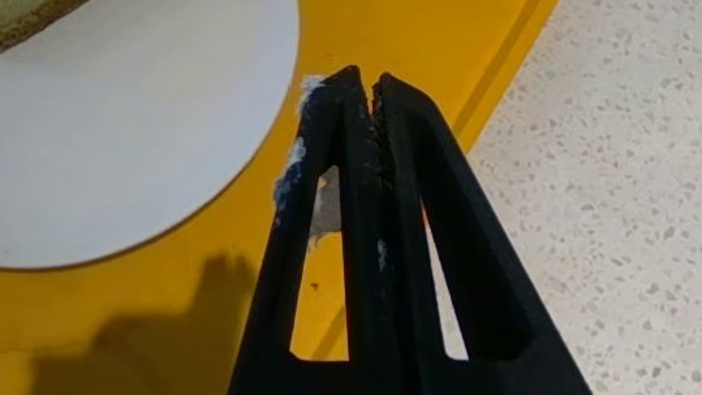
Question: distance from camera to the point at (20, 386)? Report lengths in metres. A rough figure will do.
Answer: 0.31 m

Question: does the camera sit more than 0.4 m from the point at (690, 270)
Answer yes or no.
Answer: no

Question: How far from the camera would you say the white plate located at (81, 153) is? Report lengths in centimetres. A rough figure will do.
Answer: 33 cm

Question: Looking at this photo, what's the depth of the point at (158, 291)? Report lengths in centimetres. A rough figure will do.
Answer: 32 cm

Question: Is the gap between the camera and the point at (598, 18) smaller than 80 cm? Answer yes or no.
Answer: yes

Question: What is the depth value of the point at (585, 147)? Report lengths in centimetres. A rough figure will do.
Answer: 36 cm

